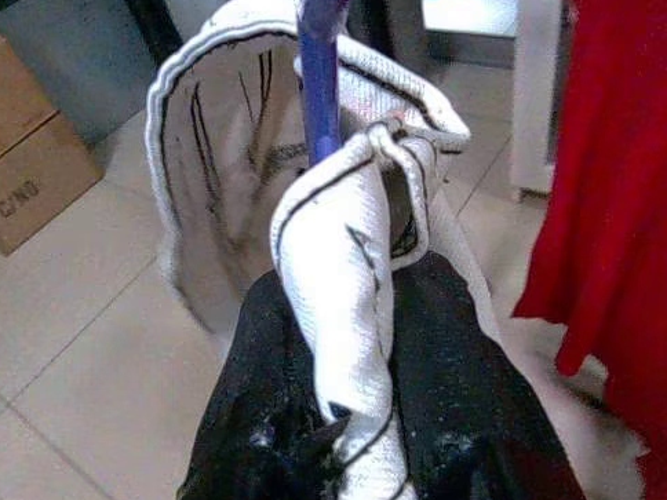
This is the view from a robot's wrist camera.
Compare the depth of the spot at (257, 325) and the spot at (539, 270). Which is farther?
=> the spot at (539, 270)
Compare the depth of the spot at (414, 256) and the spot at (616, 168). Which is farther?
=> the spot at (616, 168)
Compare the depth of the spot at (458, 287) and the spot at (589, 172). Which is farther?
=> the spot at (589, 172)
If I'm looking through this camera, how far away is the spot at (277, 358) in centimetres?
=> 6.4 cm
